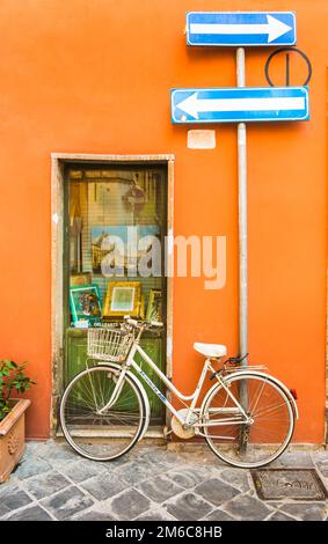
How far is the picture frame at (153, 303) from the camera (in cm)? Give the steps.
Edge pixels: (154, 289), (154, 321)
Actual span ≈ 33.4 cm
Apparent span = 321 - 289 = 32 px
Focal length ≈ 420 px
Distance from the camera = focal length × actual span / apparent span = 420 × 33.4 / 32 = 438.4 cm
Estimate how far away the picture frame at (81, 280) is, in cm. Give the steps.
Edge pixels: (69, 280), (91, 277)
Actual span ≈ 23.3 cm
Apparent span = √((91 - 69)² + (280 - 277)²) = 22 px
Distance from the camera = focal length × actual span / apparent span = 420 × 23.3 / 22 = 444.8 cm
